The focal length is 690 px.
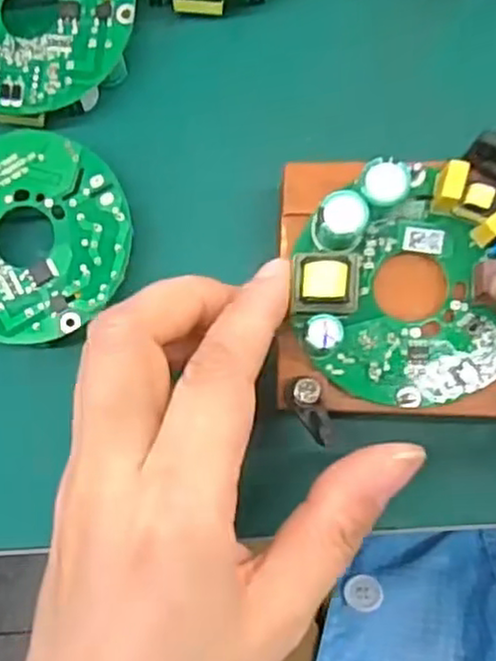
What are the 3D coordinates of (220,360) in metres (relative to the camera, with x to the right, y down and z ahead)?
(-0.008, 0.008, 0.170)

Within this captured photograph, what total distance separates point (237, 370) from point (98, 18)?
0.12 metres

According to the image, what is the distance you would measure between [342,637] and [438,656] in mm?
49

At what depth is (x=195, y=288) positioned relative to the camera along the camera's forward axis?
0.613 feet

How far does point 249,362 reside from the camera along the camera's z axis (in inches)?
6.83

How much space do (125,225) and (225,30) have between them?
7.4cm

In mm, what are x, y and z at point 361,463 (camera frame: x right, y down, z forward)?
(27, 34, 177)

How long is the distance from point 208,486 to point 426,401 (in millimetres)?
70

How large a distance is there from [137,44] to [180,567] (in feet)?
0.55

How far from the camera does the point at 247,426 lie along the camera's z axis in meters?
0.17

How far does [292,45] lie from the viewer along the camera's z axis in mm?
235

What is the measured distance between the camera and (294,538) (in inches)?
6.85

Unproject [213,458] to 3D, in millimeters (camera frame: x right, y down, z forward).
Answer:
(-9, 31, 161)

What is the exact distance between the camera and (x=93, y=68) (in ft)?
0.71

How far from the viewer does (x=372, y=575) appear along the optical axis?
0.37 m

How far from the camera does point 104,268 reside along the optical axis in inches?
8.22

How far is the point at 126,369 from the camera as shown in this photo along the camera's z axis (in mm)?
168
